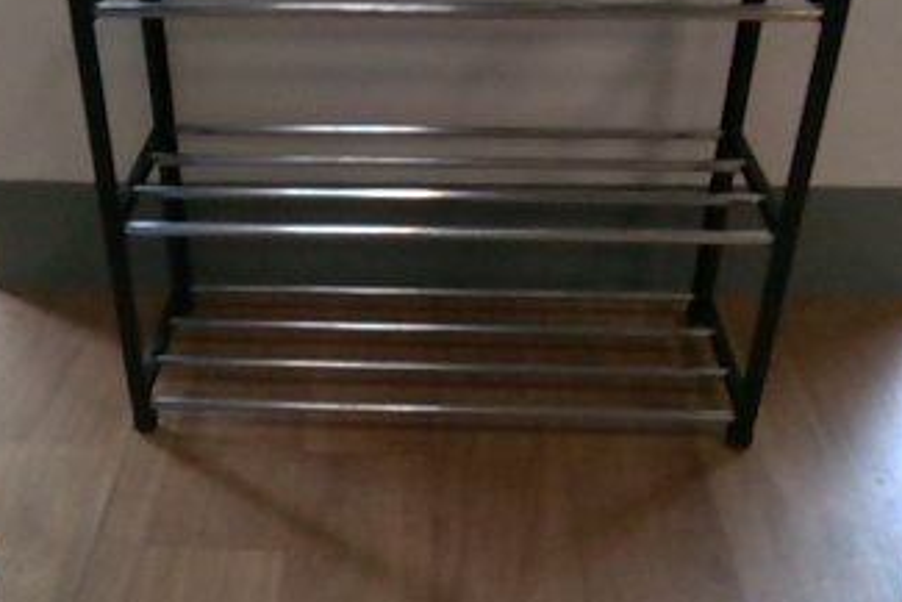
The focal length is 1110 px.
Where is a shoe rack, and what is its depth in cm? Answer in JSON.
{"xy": [431, 359], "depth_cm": 101.9}
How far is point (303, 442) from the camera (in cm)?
91.8
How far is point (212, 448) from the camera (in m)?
0.91
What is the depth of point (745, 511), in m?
0.84
